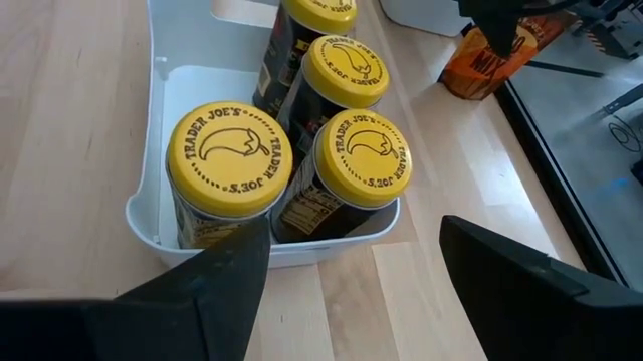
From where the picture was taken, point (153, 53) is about 0.203 metres away.
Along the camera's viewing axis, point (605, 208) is 1.860 metres out.
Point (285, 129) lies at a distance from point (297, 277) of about 0.102 metres.
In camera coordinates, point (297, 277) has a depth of 0.228 metres.
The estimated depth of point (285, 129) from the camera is 0.211 metres.
